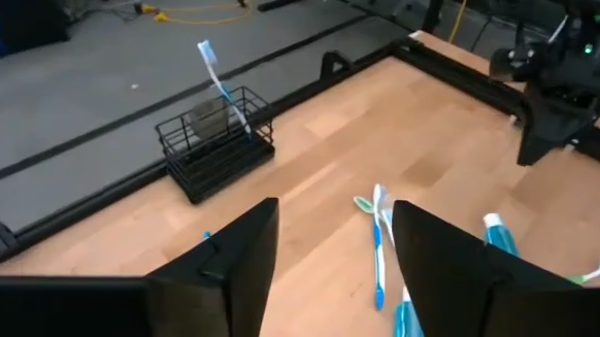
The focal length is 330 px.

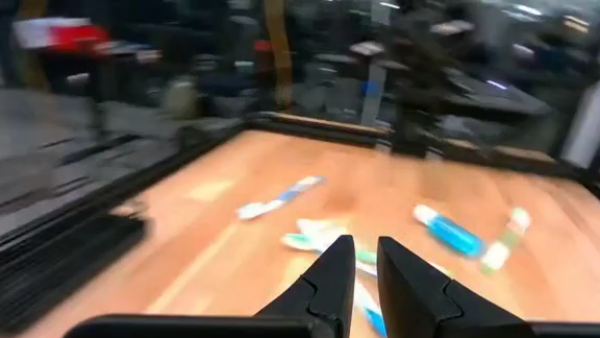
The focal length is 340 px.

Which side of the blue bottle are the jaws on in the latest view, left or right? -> left
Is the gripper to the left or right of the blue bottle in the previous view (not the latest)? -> left
